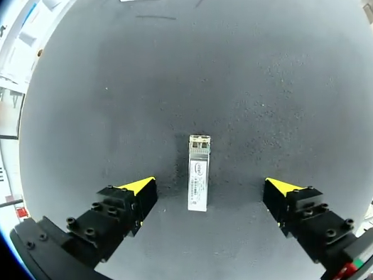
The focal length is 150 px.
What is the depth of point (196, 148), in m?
0.098
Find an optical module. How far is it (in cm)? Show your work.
Location: (198, 183)
Edge pixels: (188, 172), (208, 173)
Apparent span = sqrt((208 - 188)^2 + (173 - 172)^2) = 20 px
Physical span ≈ 1.4 cm
Distance from the camera = focal length * physical span / apparent span = 150 * 1.4 / 20 = 10.5 cm
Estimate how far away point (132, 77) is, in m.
0.112
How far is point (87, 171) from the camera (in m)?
0.103
